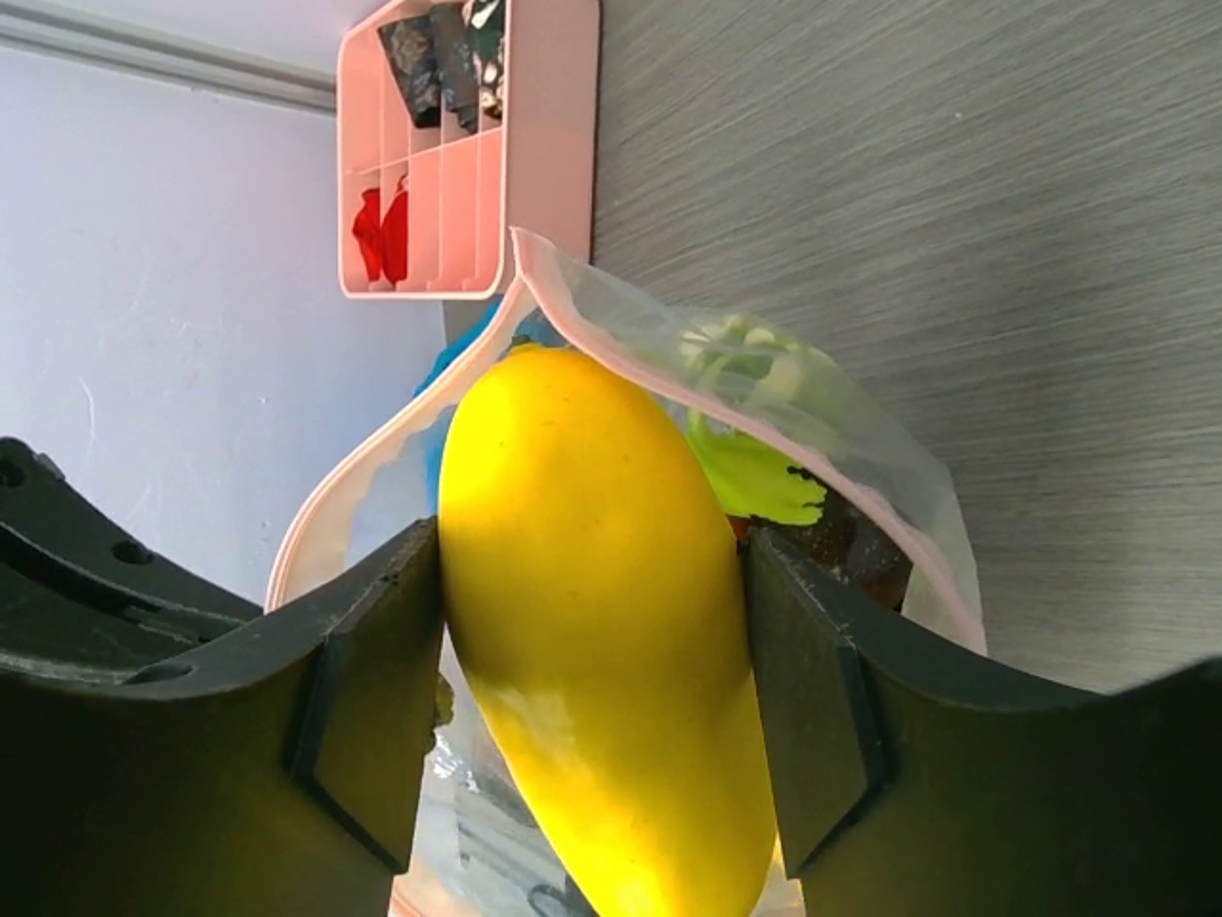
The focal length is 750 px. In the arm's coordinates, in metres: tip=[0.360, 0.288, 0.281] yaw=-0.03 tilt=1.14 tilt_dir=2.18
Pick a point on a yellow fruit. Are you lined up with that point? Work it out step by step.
Yellow fruit: pixel (592, 564)
Where the gripper would land, going straight down: (599, 547)
Error right in the image: about 0.019 m
Error up in the image: about 0.001 m
Image right, in the arm's axes = (cos(yaw), sin(yaw)) = (cos(-0.03), sin(-0.03)) = (1.000, -0.030)
Image up, in the arm's axes = (-sin(yaw), cos(yaw)) = (0.030, 1.000)
Move = error right * image right + error up * image up = 0.019 * (1.000, -0.030) + 0.001 * (0.030, 1.000) = (0.019, 0.000) m
Target = tip + move = (0.360, 0.288) + (0.019, 0.000) = (0.379, 0.288) m
Length of the move = sqrt(0.019^2 + 0.000^2) = 0.019 m
Lined up (within 0.02 m)? 0.019 < 0.02, so yes
